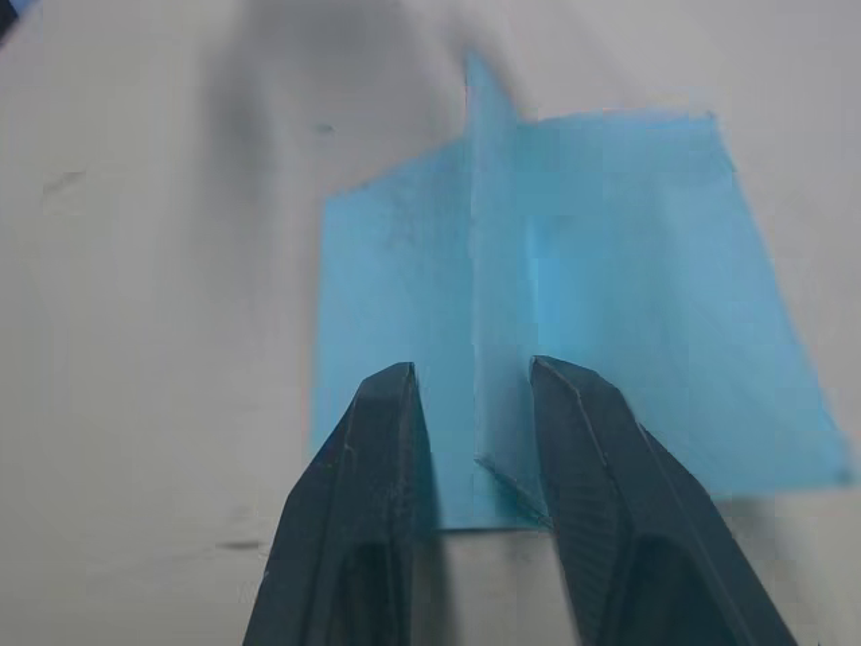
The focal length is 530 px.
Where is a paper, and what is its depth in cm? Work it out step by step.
Location: (589, 241)
Edge pixels: (320, 316), (766, 256)
Size in the image = sqrt((766 - 320)^2 + (316 - 256)^2) = 450 px
True size: about 9.6 cm
Distance from the camera = focal length * true size / size in the image = 530 * 9.6 / 450 = 11.3 cm
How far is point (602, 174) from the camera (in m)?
0.117
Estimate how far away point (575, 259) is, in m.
0.110
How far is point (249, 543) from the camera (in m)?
0.098
